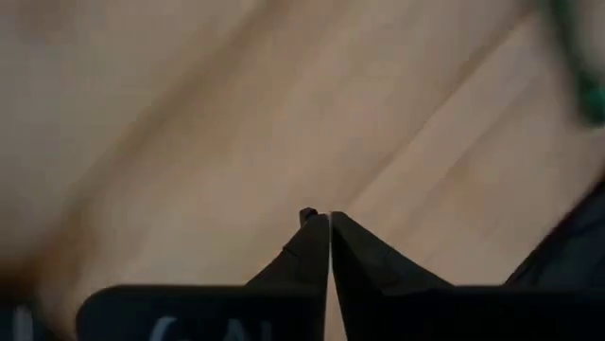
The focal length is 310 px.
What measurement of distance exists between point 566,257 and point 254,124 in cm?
34.5

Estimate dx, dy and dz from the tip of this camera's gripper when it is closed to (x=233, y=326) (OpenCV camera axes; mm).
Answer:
(-18, -2, -75)

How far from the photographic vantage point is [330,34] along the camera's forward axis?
0.179 metres

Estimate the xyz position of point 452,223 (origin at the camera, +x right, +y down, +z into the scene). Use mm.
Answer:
(123, 41, 253)

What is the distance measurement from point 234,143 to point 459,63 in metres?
0.160

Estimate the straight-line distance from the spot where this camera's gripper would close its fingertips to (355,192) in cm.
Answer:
11.2

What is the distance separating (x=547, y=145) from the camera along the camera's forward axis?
0.255 meters

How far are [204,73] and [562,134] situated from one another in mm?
288

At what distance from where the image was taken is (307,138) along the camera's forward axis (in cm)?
19.5

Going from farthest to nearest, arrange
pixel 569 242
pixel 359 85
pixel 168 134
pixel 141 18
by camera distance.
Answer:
pixel 569 242 → pixel 359 85 → pixel 168 134 → pixel 141 18

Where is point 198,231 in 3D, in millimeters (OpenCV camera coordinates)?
(-68, 37, 195)

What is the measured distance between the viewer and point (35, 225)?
0.168 m

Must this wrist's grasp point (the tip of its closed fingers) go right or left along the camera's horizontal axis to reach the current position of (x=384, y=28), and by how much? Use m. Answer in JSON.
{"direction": "right", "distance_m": 0.039}

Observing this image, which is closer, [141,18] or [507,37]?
[141,18]

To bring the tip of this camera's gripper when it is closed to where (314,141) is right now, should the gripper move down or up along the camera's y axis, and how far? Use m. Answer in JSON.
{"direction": "up", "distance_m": 0.040}

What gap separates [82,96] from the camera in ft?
0.509

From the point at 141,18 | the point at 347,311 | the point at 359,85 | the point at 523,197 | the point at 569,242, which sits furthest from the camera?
the point at 569,242

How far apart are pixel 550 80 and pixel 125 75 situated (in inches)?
11.57

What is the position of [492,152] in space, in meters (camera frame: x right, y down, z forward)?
(0.149, -0.017, 0.240)

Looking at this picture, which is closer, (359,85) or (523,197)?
(359,85)

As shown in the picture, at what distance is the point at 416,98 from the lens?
0.680ft

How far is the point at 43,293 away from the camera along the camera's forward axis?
18.0 cm

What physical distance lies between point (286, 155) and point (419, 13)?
0.121 m

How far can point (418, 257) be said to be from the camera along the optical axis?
0.835ft

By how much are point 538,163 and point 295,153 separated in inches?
8.44

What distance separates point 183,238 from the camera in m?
0.194

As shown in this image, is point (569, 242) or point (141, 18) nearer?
point (141, 18)
